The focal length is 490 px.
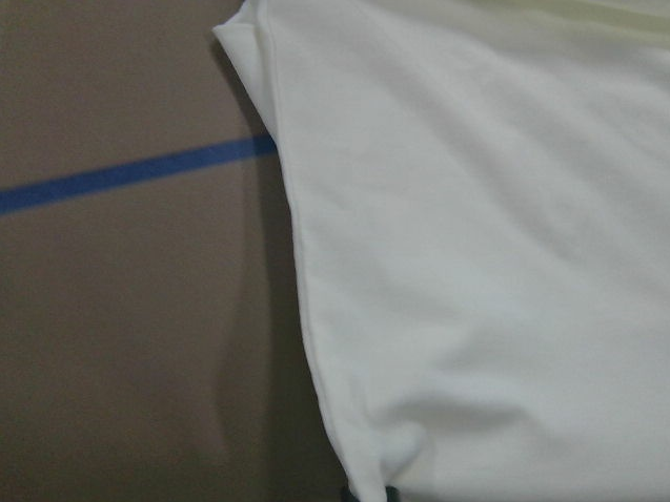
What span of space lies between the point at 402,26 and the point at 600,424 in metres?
0.21

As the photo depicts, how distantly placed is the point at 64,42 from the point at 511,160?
211 millimetres

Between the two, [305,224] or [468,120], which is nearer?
[305,224]

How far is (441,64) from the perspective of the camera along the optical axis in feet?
0.81

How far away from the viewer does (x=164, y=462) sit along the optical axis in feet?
0.57

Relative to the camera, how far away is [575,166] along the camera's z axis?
239 millimetres

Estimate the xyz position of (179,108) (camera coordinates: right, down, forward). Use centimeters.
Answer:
(-6.9, -6.3, 21.8)

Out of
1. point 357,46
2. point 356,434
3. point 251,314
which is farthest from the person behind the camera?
point 357,46

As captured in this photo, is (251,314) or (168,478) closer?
(168,478)

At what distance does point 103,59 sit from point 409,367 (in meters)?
0.19

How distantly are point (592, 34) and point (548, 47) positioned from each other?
0.03 metres

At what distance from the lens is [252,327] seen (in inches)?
7.65

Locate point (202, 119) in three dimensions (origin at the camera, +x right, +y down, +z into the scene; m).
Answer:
(-0.059, -0.059, 0.219)

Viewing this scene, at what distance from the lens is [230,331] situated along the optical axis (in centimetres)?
19.2

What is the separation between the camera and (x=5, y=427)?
6.64 inches

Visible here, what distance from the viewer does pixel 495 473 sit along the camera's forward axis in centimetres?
18.4

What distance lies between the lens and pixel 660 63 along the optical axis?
0.904ft

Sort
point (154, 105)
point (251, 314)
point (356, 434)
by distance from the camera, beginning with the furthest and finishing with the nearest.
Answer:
point (154, 105) → point (251, 314) → point (356, 434)

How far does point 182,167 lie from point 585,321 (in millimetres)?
188

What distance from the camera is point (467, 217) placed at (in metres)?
0.22

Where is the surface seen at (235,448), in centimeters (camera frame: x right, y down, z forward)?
(-3.7, 7.3, 17.9)

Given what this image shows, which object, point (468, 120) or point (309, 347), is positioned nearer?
point (309, 347)

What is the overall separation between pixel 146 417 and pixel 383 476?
0.286ft
